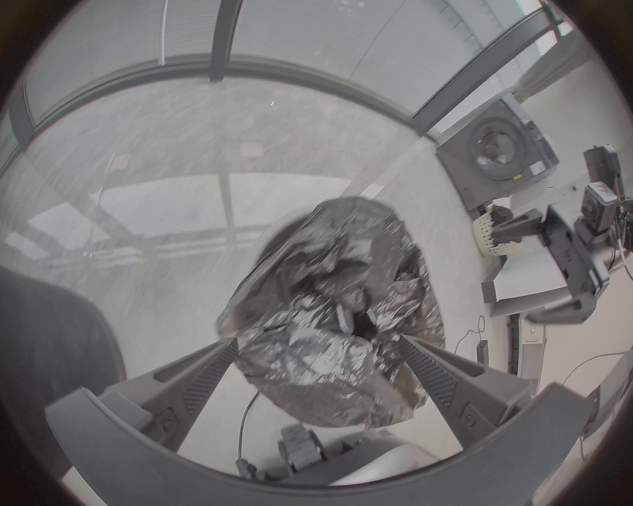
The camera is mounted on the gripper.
Of point (462,349) and point (245,122), the more distant from the viewpoint is point (462,349).
